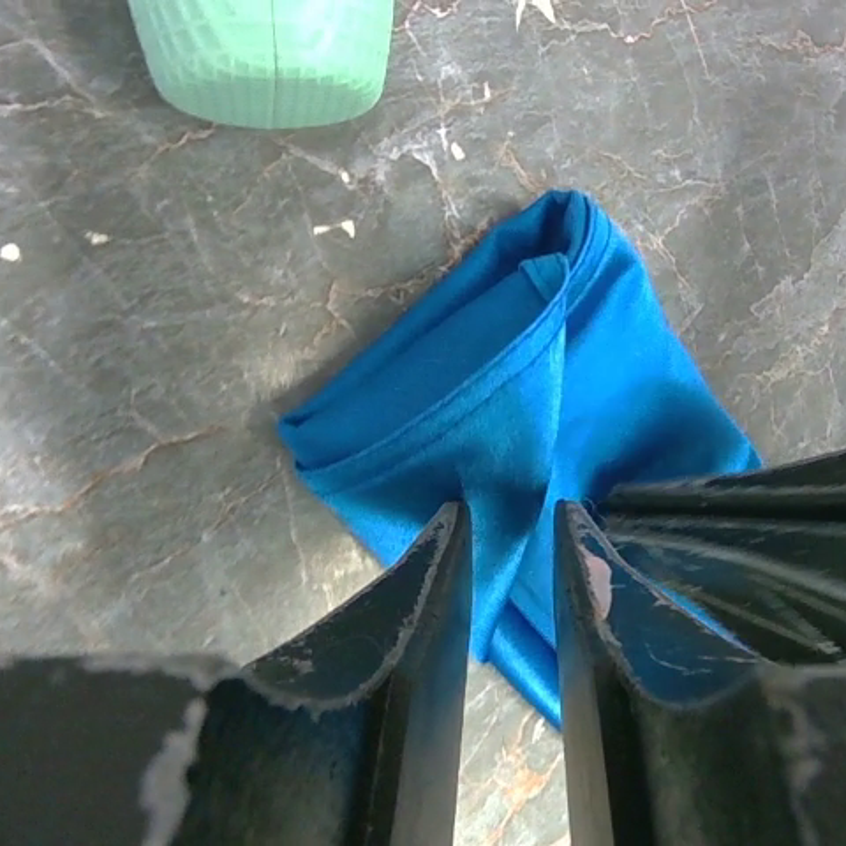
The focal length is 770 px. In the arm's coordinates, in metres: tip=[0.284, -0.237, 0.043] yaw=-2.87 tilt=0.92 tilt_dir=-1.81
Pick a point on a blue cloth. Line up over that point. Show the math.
Blue cloth: pixel (526, 397)
Spot straight below the gripper: (497, 516)
Error right in the picture ≈ 0.006 m
Error up in the picture ≈ 0.024 m
Picture right, in the arm's axes = (cos(yaw), sin(yaw)) = (cos(-2.87), sin(-2.87)) = (-0.963, -0.268)
Picture up, in the arm's axes = (-sin(yaw), cos(yaw)) = (0.268, -0.963)
Move = error right * picture right + error up * picture up = 0.006 * (-0.963, -0.268) + 0.024 * (0.268, -0.963) = (0.001, -0.025) m
Target = tip + move = (0.284, -0.237) + (0.001, -0.025) = (0.285, -0.262) m
Length of the move = sqrt(0.001^2 + (-0.025)^2) = 0.025 m
Lined up before the move (within 0.02 m)? 0.025 >= 0.02, so no
